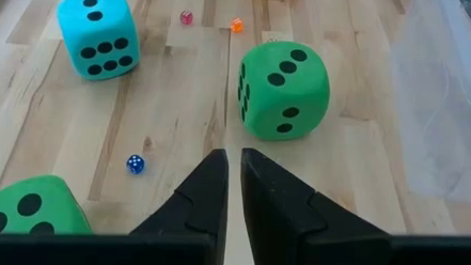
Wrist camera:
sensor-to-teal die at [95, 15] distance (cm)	38.7
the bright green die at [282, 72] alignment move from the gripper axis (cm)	6.5 to the right, 3.4 down
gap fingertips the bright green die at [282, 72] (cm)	24.2
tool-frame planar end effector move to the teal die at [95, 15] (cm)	13.3 to the left, 1.2 up
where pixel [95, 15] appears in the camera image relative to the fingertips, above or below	above
